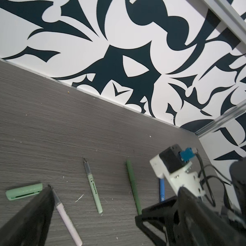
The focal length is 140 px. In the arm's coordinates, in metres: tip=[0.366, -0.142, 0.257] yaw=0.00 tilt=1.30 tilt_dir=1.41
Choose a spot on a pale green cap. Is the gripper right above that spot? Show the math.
Pale green cap: pixel (24, 191)
Going straight down, the gripper lands at: (44, 241)
Offset right in the image: about -0.058 m
Offset up in the image: about 0.064 m
Image right, in the arm's axes = (cos(yaw), sin(yaw)) = (cos(0.00), sin(0.00)) = (1.000, 0.000)
Image up, in the arm's axes = (-sin(yaw), cos(yaw)) = (0.000, 1.000)
Move = offset right * image right + offset up * image up = -0.058 * (1.000, 0.000) + 0.064 * (0.000, 1.000) = (-0.058, 0.064) m
Target = tip + move = (0.366, -0.142) + (-0.058, 0.064) = (0.308, -0.078) m
Length of the move = sqrt((-0.058)^2 + 0.064^2) = 0.086 m
Lined up (within 0.02 m)? 0.086 >= 0.02, so no
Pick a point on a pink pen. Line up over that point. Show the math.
Pink pen: pixel (65, 217)
Going straight down, the gripper lands at: (44, 241)
Offset right in the image: about 0.026 m
Offset up in the image: about 0.033 m
Image right, in the arm's axes = (cos(yaw), sin(yaw)) = (cos(0.00), sin(0.00)) = (1.000, 0.000)
Image up, in the arm's axes = (-sin(yaw), cos(yaw)) = (0.000, 1.000)
Move = offset right * image right + offset up * image up = 0.026 * (1.000, 0.000) + 0.033 * (0.000, 1.000) = (0.026, 0.033) m
Target = tip + move = (0.366, -0.142) + (0.026, 0.033) = (0.392, -0.109) m
Length of the move = sqrt(0.026^2 + 0.033^2) = 0.042 m
Lined up already (within 0.02 m)? 0.042 >= 0.02, so no
